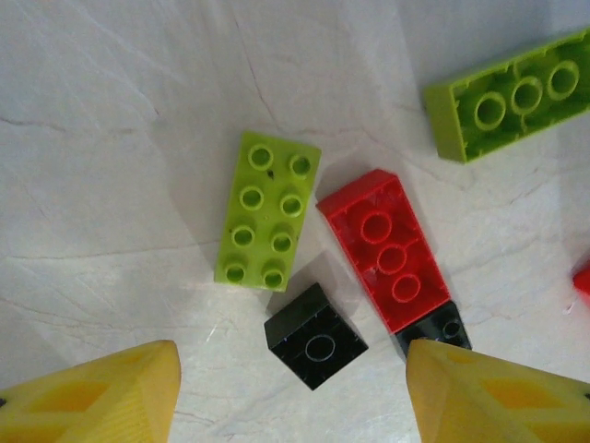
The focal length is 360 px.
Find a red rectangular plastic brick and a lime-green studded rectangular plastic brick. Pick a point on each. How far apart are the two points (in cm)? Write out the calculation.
Red rectangular plastic brick: at (390, 247), depth ~ 15.2 cm
Lime-green studded rectangular plastic brick: at (267, 209), depth ~ 14.6 cm
Gap across the image ~ 5.3 cm
Depth gap = 15.2 - 14.6 = 0.6 cm
Total distance = sqrt(gap across the image**2 + depth gap**2) = sqrt(5.3**2 + 0.6**2) = 5.3 cm
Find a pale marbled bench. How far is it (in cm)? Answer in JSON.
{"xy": [111, 138], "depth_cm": 13.7}
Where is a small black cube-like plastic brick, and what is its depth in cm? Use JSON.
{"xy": [315, 334], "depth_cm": 15.1}
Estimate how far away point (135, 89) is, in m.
0.133
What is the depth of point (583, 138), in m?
0.173
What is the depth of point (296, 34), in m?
0.138
